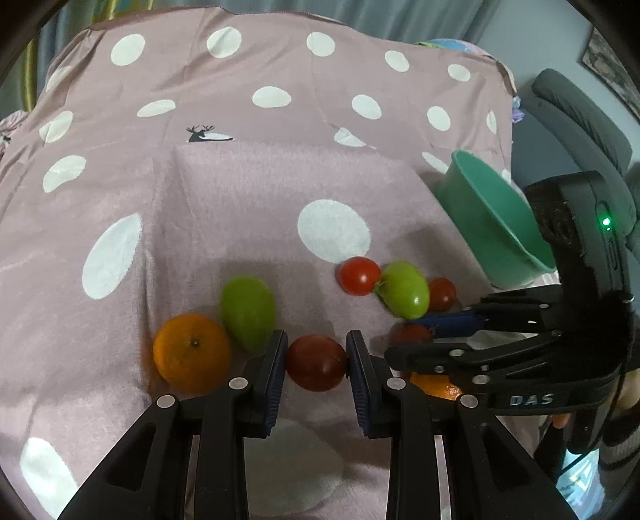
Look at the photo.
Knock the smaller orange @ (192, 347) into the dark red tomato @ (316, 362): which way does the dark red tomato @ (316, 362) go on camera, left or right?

Right

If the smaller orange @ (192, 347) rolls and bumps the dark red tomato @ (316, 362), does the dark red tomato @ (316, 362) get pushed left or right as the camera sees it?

Right

